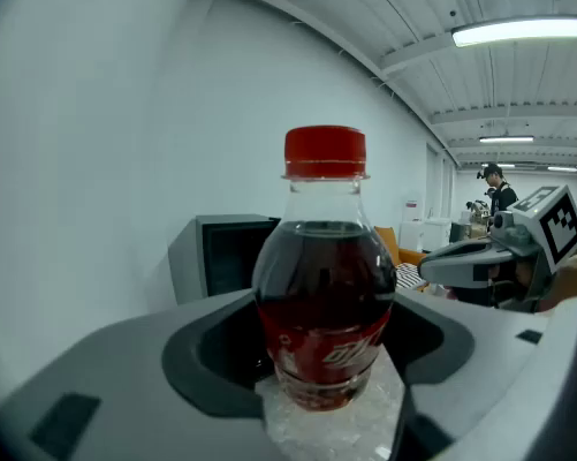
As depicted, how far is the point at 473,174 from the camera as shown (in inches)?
151.55

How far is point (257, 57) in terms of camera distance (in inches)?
36.10

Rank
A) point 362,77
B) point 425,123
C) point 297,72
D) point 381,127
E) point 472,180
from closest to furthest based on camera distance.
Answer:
point 297,72
point 362,77
point 381,127
point 425,123
point 472,180

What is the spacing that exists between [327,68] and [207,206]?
1659 mm

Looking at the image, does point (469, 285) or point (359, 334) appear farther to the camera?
point (469, 285)

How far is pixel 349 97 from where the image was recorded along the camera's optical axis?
56.29 inches

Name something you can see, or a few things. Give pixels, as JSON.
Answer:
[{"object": "person", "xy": [498, 189]}]

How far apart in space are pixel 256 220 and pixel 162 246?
1.851ft

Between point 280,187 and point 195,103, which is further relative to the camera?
point 280,187

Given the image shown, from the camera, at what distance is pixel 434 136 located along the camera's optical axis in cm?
300.4

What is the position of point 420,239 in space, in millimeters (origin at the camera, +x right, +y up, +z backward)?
(1977, -186, -2179)

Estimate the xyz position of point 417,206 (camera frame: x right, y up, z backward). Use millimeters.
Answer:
(1949, 317, -2182)

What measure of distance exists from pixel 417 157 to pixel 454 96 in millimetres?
1301

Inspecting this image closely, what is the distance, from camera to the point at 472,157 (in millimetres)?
3528

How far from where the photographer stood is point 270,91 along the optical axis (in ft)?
3.413

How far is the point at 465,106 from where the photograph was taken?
165.3 centimetres

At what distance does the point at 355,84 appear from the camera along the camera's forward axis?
4.741 ft

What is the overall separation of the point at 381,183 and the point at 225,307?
230.4cm
